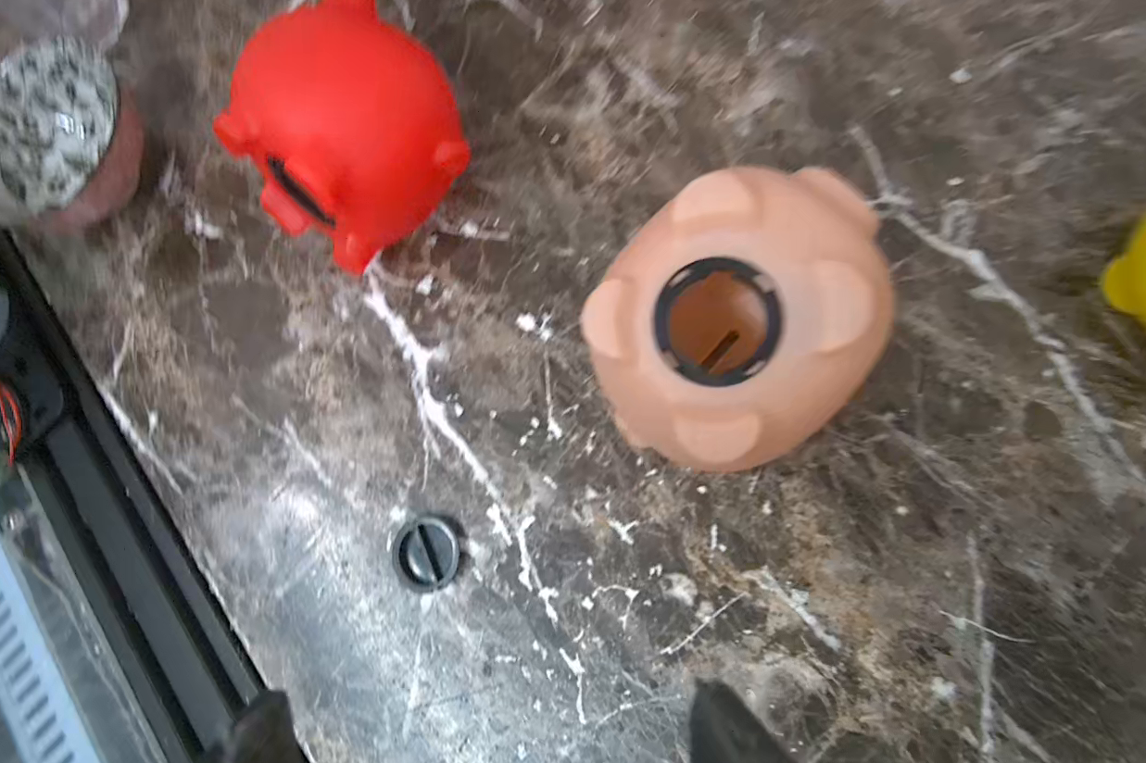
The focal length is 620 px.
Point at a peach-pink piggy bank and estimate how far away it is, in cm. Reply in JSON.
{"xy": [737, 314], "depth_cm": 22.5}
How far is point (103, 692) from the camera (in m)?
0.33
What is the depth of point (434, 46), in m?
0.39
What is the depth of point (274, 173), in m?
0.31
